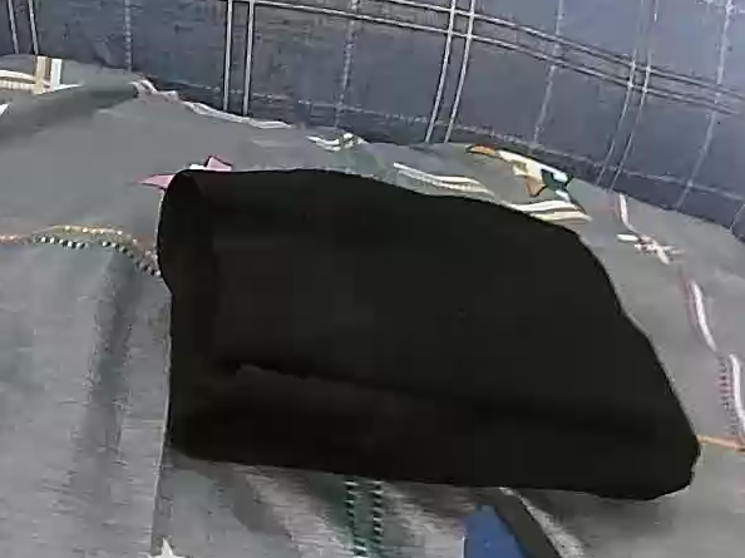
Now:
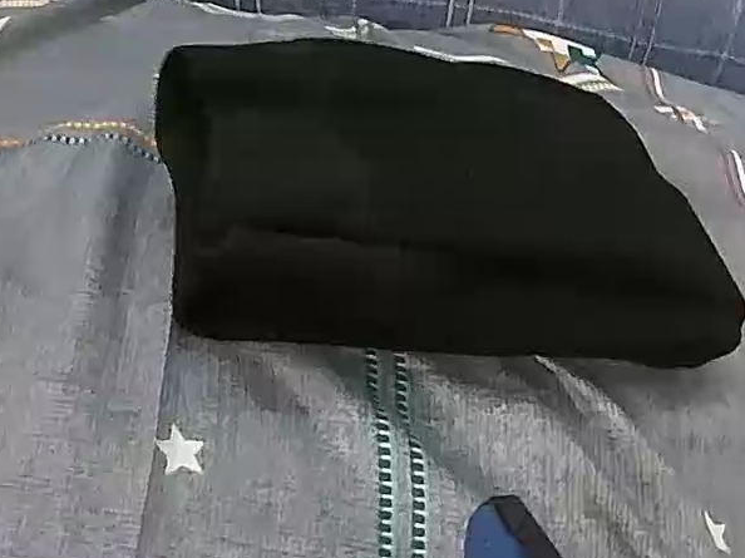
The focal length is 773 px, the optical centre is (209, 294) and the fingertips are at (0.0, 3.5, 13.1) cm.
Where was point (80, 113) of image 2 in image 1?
[79, 216]
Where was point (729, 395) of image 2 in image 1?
[678, 525]
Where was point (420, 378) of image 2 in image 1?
[395, 506]
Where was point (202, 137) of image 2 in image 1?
[212, 268]
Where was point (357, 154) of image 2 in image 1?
[354, 293]
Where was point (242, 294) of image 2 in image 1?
[238, 421]
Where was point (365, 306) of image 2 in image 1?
[350, 437]
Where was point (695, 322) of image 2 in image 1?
[651, 459]
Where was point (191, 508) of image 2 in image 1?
out of view
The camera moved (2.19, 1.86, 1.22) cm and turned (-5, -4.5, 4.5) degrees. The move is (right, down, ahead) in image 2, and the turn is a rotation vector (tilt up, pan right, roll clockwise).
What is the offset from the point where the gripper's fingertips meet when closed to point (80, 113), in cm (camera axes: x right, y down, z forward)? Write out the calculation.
Match in image 1: (79, 216)
Lens distortion: small
Without the rotation = (79, 216) rotated by (5, 4.5, -4.5) degrees = (131, 156)
Parallax in x = 131 - 80 = 51 px
Pixels from centre = 131 - 209 = -78 px
Depth = (focal length · move right - pixels from centre · move ahead) / parallax = (773 · 2.19 - (-78) · 1.22) / 51 = (1692.87 - (-95.16)) / 51 = 1788.03 / 51 = 35.1 cm
Right of the camera ≈ -6.0 cm
Down from the camera ≈ -8.4 cm
From the fingertips = (right, down, depth) - fingertips = (-6.0, -8.4, 35.1) - (0.0, 3.5, 13.1) = (-6.0, -11.9, 22.0) cm
If I closed now, would that point be between the fingertips? no
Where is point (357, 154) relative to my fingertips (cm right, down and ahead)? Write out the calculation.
Match in image 1: (354, 293)
Lens distortion: small
Without the rotation = (354, 293) rotated by (5, 4.5, -4.5) degrees = (415, 211)
Parallax in x = 415 - 357 = 58 px
Pixels from centre = 415 - 209 = 206 px
Depth = (focal length · move right - pixels from centre · move ahead) / parallax = (773 · 2.19 - 206 · 1.22) / 58 = (1692.87 - 251.32) / 58 = 1441.55 / 58 = 24.9 cm
Right of the camera ≈ 4.9 cm
Down from the camera ≈ -4.6 cm
From the fingertips = (right, down, depth) - fingertips = (4.9, -4.6, 24.9) - (0.0, 3.5, 13.1) = (4.9, -8.1, 11.8) cm
If I closed now, would that point be between the fingertips? no
